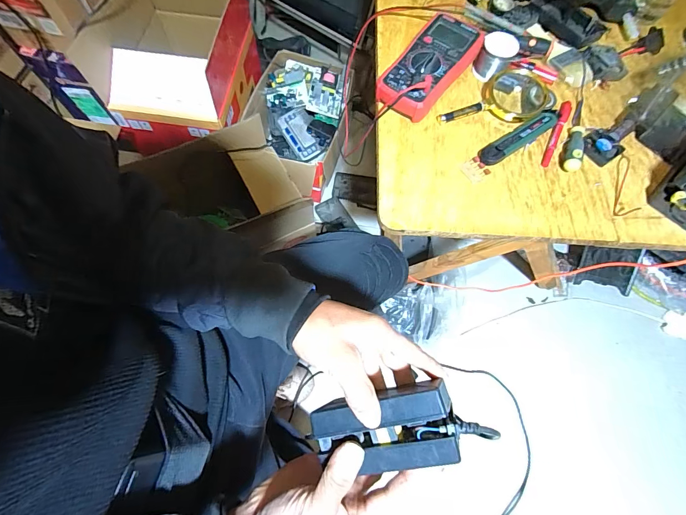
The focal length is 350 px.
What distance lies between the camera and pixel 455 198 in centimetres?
48.9

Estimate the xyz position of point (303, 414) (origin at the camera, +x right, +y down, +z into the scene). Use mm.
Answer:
(-103, 402, 897)

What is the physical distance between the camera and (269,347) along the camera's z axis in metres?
0.494

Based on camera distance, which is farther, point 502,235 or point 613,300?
point 613,300

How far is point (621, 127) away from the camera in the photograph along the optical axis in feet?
1.732

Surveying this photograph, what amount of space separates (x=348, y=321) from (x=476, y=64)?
49.8 cm

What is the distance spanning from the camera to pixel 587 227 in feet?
1.585

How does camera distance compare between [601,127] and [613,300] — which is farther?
[613,300]

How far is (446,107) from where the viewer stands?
55.2cm

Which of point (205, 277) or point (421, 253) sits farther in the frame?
point (421, 253)

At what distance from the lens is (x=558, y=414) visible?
3.110ft

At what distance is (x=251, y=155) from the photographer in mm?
770

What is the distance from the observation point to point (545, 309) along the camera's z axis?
3.287 ft

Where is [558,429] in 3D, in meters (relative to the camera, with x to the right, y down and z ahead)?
(0.576, 0.459, 0.931)

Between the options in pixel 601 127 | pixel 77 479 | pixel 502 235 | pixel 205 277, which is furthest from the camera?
pixel 601 127

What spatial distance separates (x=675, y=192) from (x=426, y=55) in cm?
39.4

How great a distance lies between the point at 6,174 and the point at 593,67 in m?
0.762

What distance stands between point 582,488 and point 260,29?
67.29 inches

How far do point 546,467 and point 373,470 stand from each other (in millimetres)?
844

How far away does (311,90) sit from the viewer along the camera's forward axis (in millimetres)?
1006

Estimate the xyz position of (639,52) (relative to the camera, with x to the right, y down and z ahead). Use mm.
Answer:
(520, -359, 611)

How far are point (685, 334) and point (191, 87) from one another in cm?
143.9

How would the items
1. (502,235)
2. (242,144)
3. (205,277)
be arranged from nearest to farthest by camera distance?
(205,277), (502,235), (242,144)
